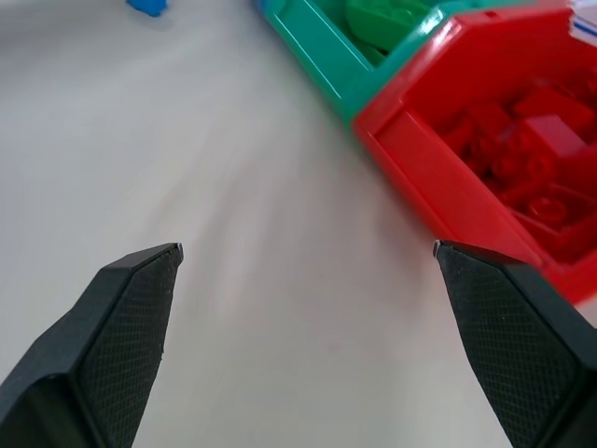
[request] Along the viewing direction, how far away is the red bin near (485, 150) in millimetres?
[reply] 182 millimetres
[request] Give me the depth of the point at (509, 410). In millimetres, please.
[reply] 69 millimetres
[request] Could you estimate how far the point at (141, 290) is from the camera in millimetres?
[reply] 75 millimetres
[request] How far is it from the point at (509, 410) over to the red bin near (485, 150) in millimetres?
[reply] 145 millimetres
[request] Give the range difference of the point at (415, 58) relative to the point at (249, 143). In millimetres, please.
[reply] -46 millimetres
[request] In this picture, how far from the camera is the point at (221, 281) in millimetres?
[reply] 166 millimetres
